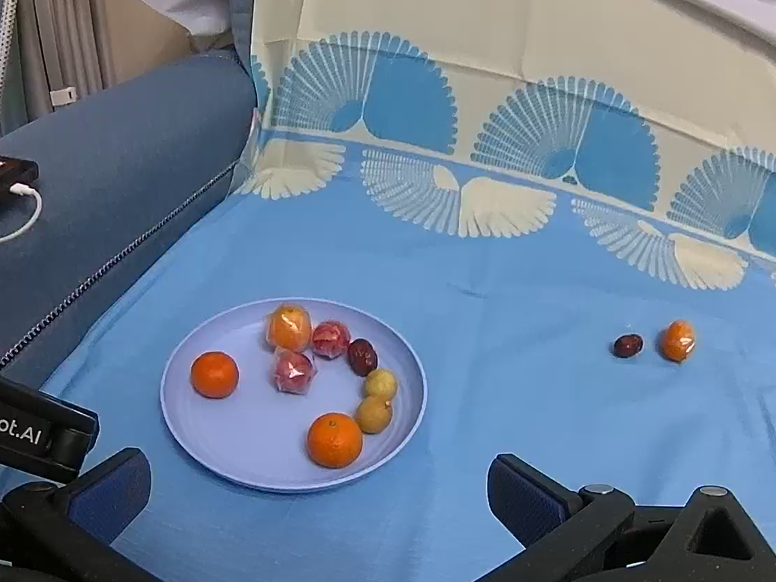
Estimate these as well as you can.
The side of the image the orange fruit @ (333, 442) must move toward to reach the blue cloth @ (511, 323) is the right.
Toward the orange fruit @ (333, 442), the blue cloth @ (511, 323) must move in the image in this vertical direction: down.
Since the blue cloth @ (511, 323) won't move, the pale blue plate @ (248, 436) must go to the right in the image to meet it.
Toward the pale blue plate @ (248, 436), the blue cloth @ (511, 323) must move in the image in this vertical direction: down.
